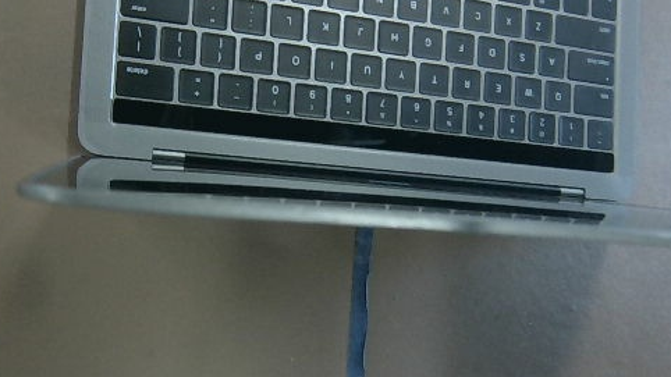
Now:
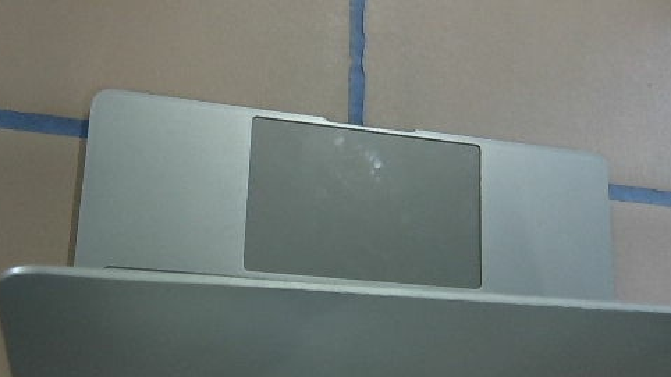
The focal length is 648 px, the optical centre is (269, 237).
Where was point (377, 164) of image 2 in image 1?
out of view
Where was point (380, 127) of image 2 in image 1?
out of view
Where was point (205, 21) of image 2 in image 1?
out of view
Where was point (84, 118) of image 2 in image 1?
out of view
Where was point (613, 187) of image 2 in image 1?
out of view
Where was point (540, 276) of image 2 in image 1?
out of view
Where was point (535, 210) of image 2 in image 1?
out of view
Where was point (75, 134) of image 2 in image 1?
out of view
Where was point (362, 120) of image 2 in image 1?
out of view
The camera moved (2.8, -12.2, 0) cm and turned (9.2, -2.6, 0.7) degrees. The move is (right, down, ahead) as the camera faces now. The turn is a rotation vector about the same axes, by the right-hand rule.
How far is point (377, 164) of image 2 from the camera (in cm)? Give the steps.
Same point in image 1: out of view, so can't triangulate
Estimated depth ≈ 36.4 cm
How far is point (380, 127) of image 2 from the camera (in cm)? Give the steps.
Same point in image 1: out of view, so can't triangulate
Estimated depth ≈ 37.8 cm
